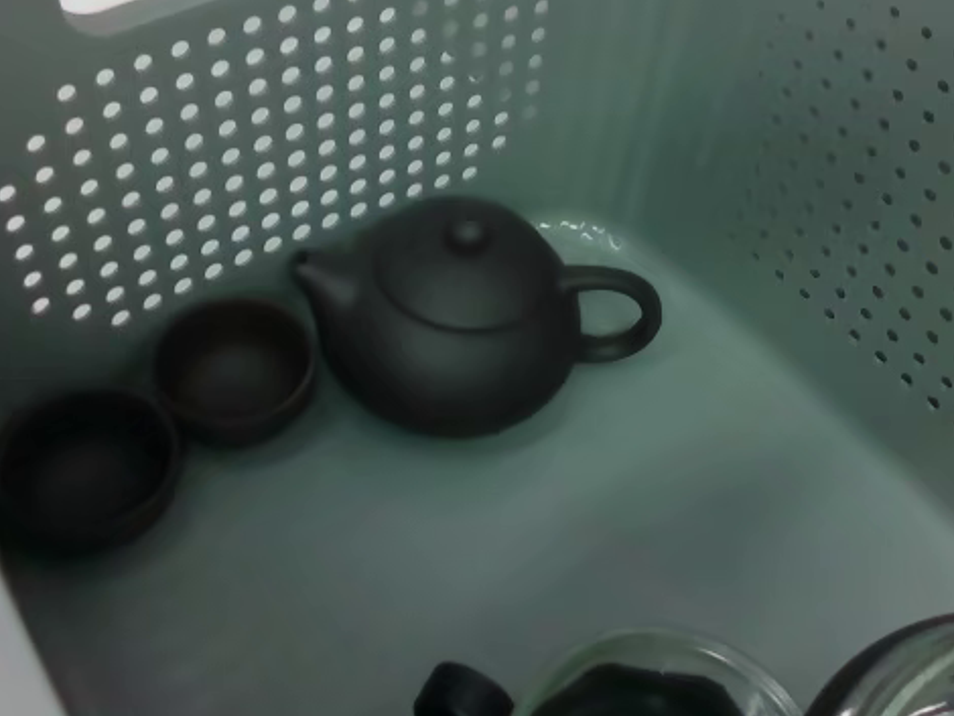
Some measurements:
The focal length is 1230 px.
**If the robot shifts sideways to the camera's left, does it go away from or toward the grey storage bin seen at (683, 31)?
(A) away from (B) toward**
(A)

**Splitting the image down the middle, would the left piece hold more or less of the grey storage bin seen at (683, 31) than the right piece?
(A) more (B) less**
(B)

